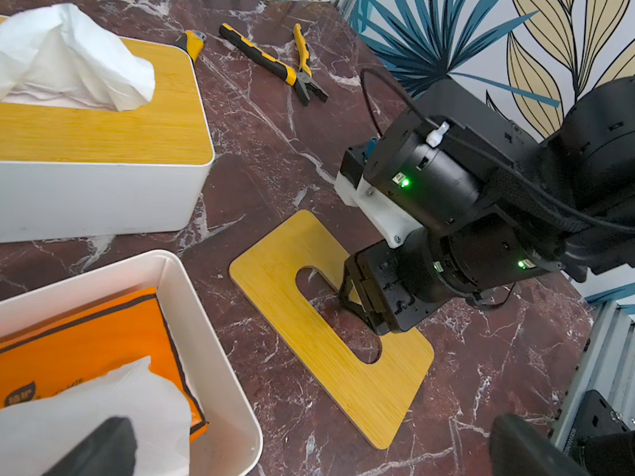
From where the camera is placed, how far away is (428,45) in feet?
2.289

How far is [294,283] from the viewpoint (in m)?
0.377

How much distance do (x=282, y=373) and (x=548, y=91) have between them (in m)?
0.577

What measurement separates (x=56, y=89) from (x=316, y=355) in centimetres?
28.2

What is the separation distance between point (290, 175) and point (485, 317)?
0.295 m

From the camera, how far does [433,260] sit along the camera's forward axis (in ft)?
0.892

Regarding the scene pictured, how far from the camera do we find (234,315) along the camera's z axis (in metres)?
0.334

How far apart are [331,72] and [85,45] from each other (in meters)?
0.448

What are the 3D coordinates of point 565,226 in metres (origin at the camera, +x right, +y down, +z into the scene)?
(0.125, -0.006, 0.189)

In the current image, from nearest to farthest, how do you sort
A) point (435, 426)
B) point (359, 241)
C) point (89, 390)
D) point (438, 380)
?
point (89, 390)
point (435, 426)
point (438, 380)
point (359, 241)

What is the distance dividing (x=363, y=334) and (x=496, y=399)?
0.172m

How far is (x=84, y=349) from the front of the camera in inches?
7.96

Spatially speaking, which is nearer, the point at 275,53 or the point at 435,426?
the point at 435,426

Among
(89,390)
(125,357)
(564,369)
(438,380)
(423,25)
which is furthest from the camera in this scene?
(423,25)

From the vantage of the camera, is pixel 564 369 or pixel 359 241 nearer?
pixel 359 241

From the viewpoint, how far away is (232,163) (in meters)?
0.417

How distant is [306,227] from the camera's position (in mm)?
420

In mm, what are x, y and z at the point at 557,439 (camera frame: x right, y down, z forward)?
(267, 209, 430)

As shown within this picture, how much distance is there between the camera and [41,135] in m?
0.232

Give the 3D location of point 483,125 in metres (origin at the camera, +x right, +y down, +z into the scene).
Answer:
(0.088, -0.056, 0.199)

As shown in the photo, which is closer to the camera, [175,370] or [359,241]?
[175,370]

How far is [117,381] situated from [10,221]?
162 mm

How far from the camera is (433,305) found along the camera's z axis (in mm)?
305
